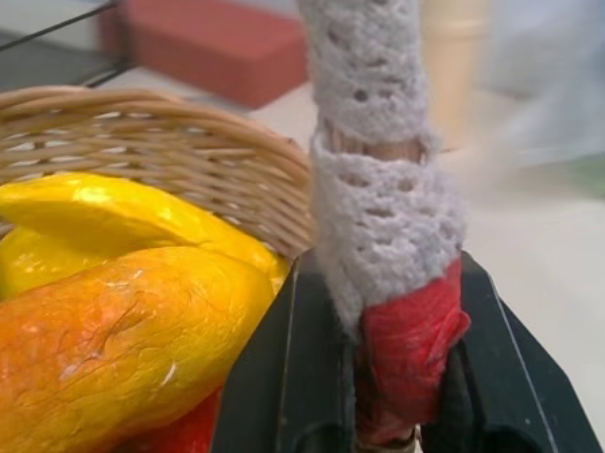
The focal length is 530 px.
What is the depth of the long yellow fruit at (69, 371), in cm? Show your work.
Actual size ≈ 4.4 cm
Endpoints: (26, 293), (111, 446)
Size in pixels = √((111 − 26)² + (446 − 293)²) = 175 px
Depth = focal length × actual size ÷ size in pixels = 530 × 4.4 ÷ 175 = 13.3 cm
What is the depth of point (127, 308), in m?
0.132
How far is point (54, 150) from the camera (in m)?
0.218
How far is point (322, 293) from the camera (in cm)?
6.9
